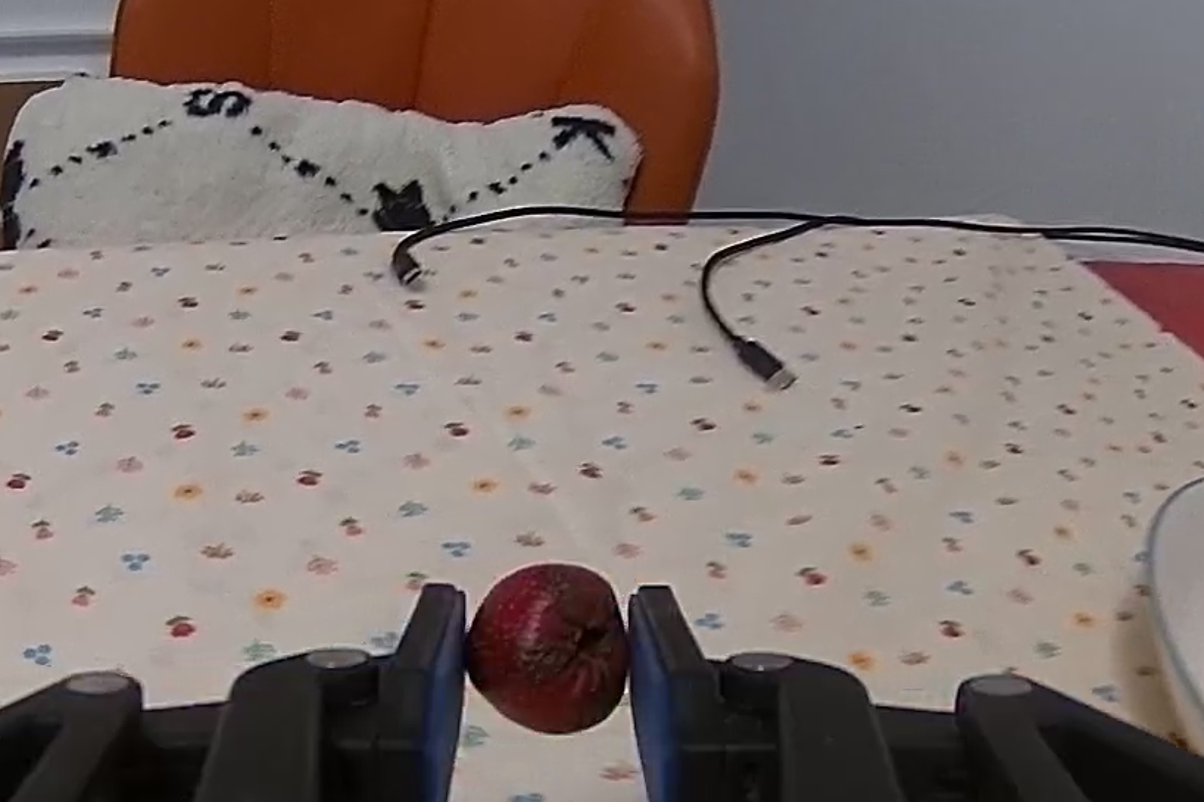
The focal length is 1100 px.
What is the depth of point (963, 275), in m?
0.544
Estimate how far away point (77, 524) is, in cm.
28.5
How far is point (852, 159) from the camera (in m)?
1.505
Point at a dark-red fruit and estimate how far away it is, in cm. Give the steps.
Location: (548, 645)
Opposite edges: (548, 564), (548, 735)
Apparent span = 735 - 564 = 171 px
True span ~ 2.3 cm
Depth = focal length * true span / apparent span = 1100 * 2.3 / 171 = 14.8 cm
